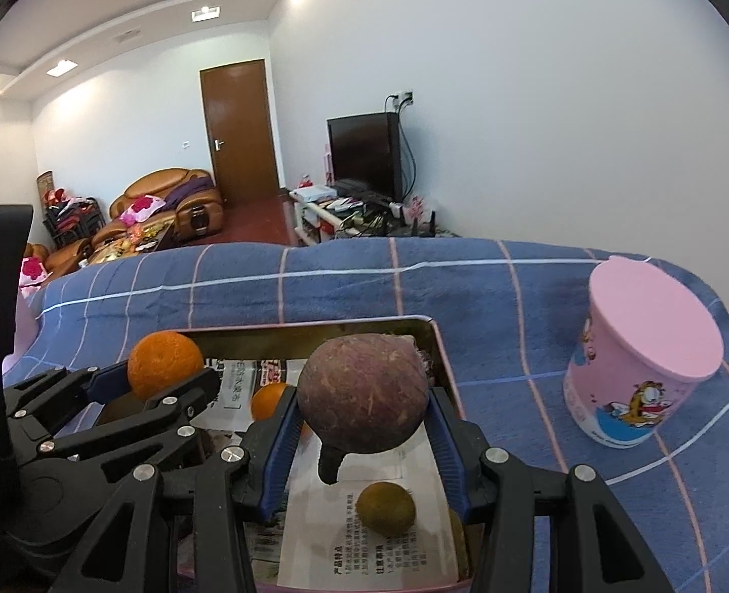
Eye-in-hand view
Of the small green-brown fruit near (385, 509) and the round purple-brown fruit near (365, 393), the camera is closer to the round purple-brown fruit.
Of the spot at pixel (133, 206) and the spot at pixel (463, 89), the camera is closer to the spot at pixel (463, 89).
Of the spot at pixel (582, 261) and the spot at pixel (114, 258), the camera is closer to the spot at pixel (582, 261).
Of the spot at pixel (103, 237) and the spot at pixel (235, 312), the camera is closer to the spot at pixel (235, 312).
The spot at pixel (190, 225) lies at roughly 108.8 in from the camera.
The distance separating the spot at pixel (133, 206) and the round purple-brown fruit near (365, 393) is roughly 147.0 in.
